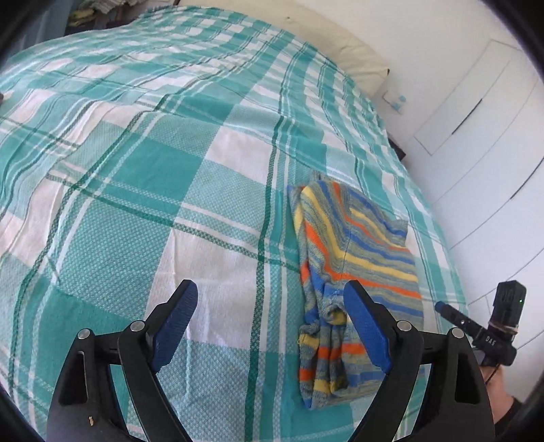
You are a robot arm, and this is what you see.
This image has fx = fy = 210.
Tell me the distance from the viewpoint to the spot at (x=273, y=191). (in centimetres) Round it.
Roughly 23 cm from the viewpoint.
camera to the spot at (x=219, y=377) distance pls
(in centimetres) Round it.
That's 11 cm.
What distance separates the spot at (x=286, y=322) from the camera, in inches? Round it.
6 in from the camera.
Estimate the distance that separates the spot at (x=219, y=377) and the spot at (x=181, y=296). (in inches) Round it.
I get 3 in.
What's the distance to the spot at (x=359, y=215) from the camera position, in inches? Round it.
That's 10 in.
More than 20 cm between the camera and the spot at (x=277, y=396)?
no
